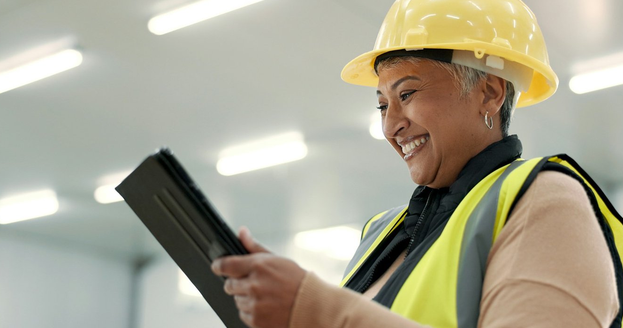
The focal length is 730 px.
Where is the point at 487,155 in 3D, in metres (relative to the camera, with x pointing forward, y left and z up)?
(1.62, -0.39, 0.02)

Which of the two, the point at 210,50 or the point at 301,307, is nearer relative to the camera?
the point at 301,307

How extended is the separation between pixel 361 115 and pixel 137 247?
7.95 metres

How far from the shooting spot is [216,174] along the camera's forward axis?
9.79 m

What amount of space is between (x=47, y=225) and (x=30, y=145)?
446cm

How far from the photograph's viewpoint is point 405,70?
5.71ft

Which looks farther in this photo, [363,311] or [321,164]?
[321,164]

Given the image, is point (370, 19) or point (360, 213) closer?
point (370, 19)

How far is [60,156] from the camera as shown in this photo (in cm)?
903

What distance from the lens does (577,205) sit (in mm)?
1252

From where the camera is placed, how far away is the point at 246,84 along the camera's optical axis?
22.9ft

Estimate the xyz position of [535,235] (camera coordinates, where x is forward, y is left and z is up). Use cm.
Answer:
(121, -37, -12)

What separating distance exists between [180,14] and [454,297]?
4.82 metres

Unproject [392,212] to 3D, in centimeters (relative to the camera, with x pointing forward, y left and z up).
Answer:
(203, -23, -13)

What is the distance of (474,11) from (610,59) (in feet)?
17.2

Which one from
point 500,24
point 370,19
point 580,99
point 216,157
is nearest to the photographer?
point 500,24

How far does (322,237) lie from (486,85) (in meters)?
11.2

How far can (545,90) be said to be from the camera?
2.08 metres

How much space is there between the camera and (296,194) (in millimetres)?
10860

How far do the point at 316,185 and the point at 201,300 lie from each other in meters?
4.60

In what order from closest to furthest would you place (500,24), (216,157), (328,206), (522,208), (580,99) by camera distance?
(522,208), (500,24), (580,99), (216,157), (328,206)

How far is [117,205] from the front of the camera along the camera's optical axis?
37.6 feet

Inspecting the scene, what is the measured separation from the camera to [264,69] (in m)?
6.68
